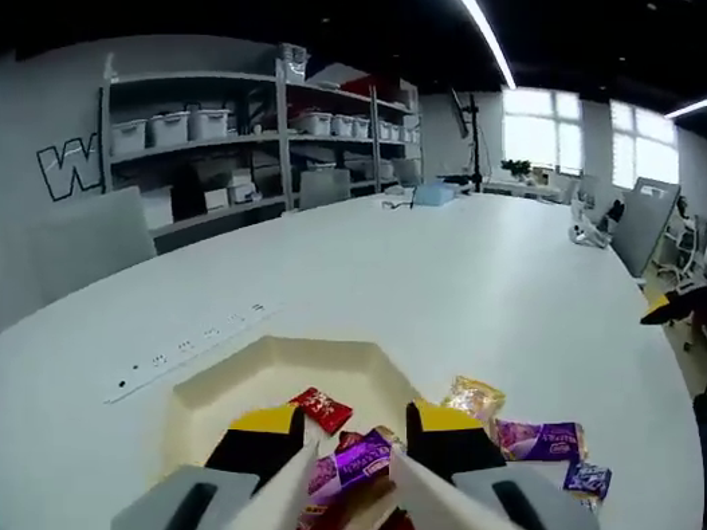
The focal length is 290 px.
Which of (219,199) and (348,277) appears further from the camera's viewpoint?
(219,199)

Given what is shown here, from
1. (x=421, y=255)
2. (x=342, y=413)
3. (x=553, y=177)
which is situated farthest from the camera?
(x=553, y=177)

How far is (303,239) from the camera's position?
742mm

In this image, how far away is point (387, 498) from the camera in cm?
11.4

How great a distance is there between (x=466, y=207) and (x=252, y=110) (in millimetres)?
2480

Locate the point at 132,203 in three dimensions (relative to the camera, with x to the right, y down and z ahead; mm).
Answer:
(-711, -211, 694)

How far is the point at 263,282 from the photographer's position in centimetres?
48.3

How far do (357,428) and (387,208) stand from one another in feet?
3.321

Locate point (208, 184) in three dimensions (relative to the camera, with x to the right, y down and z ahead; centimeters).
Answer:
(-132.9, -75.7, 230.3)

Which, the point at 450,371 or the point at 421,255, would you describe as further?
the point at 421,255

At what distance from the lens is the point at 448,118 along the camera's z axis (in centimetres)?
468.4

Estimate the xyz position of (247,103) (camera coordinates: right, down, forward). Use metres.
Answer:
(-1.065, -1.648, 2.405)

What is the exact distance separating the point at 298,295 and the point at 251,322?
0.092m

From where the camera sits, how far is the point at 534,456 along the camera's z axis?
0.440 ft

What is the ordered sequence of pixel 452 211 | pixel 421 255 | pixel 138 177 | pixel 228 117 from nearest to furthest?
pixel 421 255 → pixel 452 211 → pixel 138 177 → pixel 228 117

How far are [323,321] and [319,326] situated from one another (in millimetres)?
14

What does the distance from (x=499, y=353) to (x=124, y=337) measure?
50.5 centimetres

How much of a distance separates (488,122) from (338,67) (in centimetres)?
307.5

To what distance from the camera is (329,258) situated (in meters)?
0.582

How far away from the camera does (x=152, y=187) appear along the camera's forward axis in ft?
5.947

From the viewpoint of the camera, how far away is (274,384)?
0.235 metres

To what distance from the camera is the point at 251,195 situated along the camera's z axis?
236.1cm
